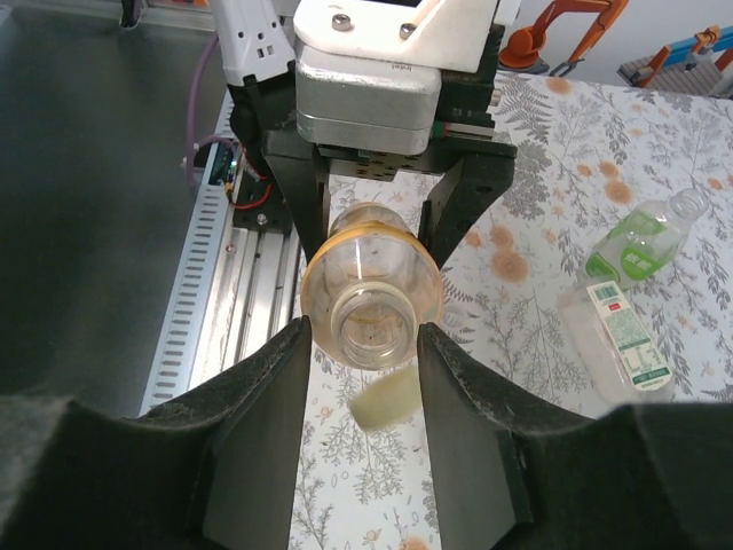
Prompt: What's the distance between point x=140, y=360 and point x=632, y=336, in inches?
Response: 19.8 inches

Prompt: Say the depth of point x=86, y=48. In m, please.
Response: 0.652 meters

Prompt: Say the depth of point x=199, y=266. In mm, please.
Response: 511 millimeters

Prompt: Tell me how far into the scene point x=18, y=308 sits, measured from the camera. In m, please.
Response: 0.465 meters

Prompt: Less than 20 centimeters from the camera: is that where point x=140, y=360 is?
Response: no

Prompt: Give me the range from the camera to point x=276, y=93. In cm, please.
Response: 45.3 centimeters

